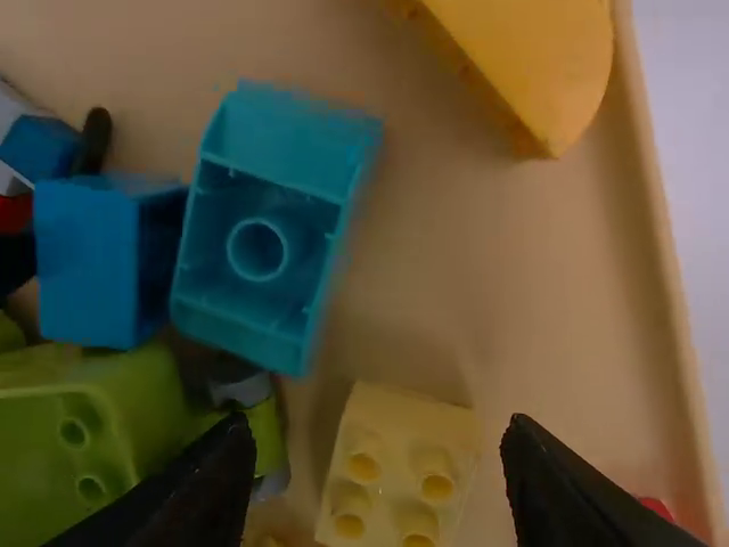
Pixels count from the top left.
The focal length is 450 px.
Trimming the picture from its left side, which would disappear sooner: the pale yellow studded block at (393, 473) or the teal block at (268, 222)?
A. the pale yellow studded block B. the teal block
B.
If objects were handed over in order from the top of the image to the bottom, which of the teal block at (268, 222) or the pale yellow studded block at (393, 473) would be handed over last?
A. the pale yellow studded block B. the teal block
A.
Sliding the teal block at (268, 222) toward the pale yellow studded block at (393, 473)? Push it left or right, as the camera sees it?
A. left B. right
B.
